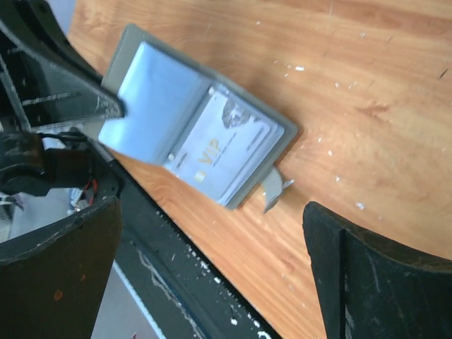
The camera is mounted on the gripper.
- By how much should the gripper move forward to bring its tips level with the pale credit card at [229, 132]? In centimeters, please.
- 9.9cm
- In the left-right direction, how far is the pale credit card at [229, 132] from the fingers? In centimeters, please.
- 1.1cm right
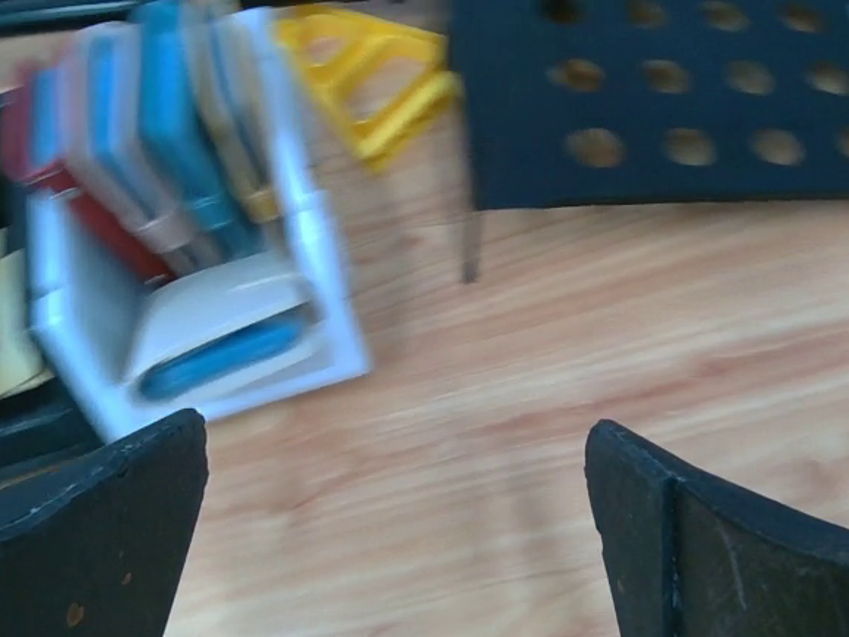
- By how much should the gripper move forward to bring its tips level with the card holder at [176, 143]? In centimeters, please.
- 14.7cm
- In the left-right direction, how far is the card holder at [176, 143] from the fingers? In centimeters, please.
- 9.4cm left
